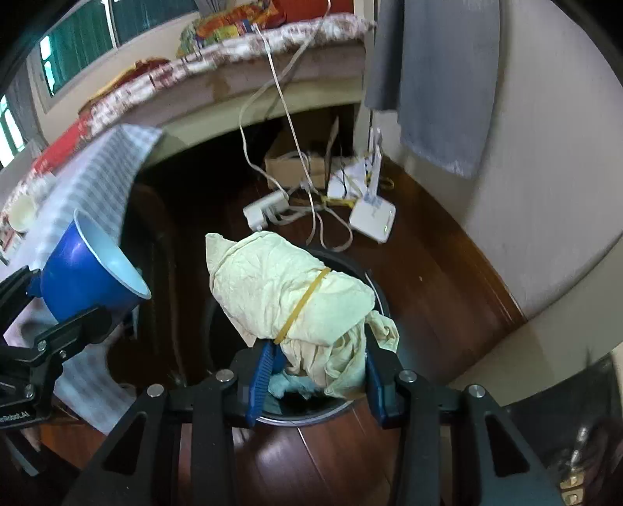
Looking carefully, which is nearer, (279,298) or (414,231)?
(279,298)

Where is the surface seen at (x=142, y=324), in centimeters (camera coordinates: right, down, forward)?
(-40.1, 13.0, 44.1)

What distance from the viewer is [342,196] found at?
27.68 inches

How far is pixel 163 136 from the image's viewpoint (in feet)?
1.528

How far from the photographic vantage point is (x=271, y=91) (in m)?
0.495

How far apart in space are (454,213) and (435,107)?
1.196ft

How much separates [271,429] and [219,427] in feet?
1.521

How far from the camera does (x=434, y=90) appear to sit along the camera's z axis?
0.811 feet

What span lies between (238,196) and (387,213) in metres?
0.494

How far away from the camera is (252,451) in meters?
0.380

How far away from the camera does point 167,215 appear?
23.55 inches

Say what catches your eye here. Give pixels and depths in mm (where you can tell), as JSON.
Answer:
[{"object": "power strip", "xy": [265, 208], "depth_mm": 662}, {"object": "white router", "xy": [372, 218], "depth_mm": 632}, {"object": "crumpled yellowish wad", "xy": [288, 300], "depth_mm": 95}, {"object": "bed", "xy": [249, 58]}, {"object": "white cup", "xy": [21, 212]}, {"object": "round dark trash bin", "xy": [380, 296]}]

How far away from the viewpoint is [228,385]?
0.071 meters

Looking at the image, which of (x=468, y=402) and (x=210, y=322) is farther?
(x=210, y=322)

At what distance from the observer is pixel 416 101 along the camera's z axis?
0.954ft

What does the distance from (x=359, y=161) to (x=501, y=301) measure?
0.654 meters

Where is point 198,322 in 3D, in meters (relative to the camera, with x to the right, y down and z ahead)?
(-0.287, 0.135, 0.532)

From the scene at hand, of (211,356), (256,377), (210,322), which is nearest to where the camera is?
(256,377)
